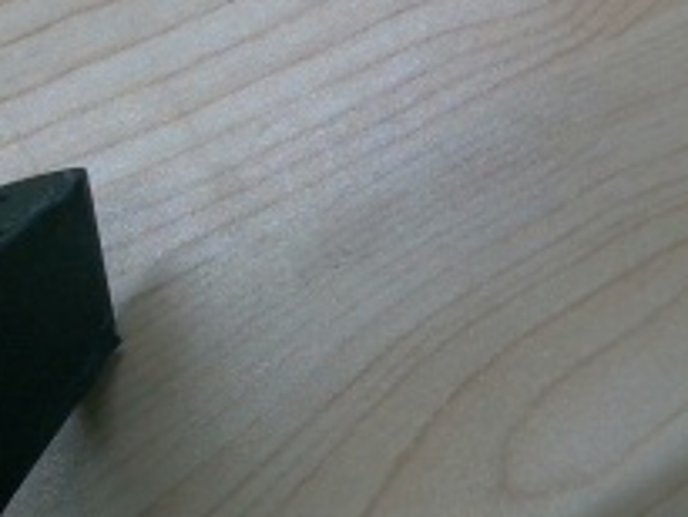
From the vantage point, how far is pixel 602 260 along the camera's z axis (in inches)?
3.89

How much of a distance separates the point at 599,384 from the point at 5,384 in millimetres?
69

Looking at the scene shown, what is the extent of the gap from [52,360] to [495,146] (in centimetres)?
6.5

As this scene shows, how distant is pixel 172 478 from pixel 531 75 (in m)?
0.076

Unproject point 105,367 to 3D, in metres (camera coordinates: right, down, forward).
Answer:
(-0.031, 0.014, 0.100)

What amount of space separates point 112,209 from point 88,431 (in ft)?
0.101

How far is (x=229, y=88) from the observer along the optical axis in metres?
0.113

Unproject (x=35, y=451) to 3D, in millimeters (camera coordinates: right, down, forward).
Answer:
(-31, 19, 78)

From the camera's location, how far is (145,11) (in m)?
0.118

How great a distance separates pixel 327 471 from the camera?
94mm

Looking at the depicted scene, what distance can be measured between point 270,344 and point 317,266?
1.2cm

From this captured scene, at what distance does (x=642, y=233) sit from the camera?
0.326 feet

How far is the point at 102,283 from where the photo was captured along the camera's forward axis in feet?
0.298

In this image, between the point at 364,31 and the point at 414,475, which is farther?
the point at 364,31

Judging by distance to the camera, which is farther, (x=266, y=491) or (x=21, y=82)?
(x=21, y=82)

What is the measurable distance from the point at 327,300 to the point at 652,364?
0.044 m

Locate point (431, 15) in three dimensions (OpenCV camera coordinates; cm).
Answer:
(1.4, -3.9, 11.4)

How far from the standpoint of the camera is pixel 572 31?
0.364 ft

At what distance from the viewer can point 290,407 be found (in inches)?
3.80

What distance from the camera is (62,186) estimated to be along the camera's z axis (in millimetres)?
83

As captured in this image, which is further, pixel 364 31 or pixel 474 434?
pixel 364 31
